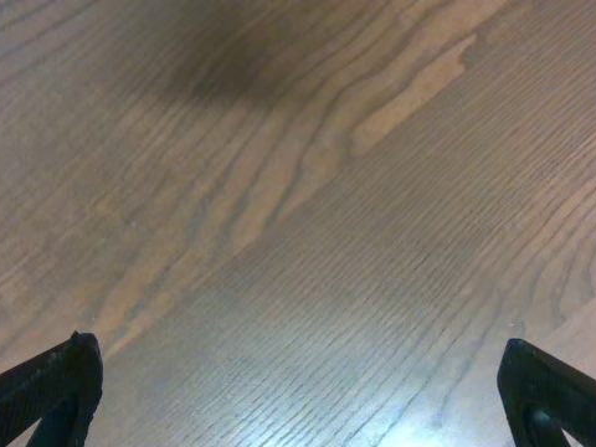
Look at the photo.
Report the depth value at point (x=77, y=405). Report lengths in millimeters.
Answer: Approximately 86 millimeters.
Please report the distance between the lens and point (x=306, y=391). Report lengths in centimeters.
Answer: Approximately 27.5 centimeters.
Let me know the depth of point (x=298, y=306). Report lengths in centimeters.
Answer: Approximately 27.7 centimeters.
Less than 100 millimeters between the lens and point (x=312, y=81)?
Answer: No.
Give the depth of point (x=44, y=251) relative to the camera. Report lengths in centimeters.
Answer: Approximately 27.6 centimeters.
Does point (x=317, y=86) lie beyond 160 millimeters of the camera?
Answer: Yes.
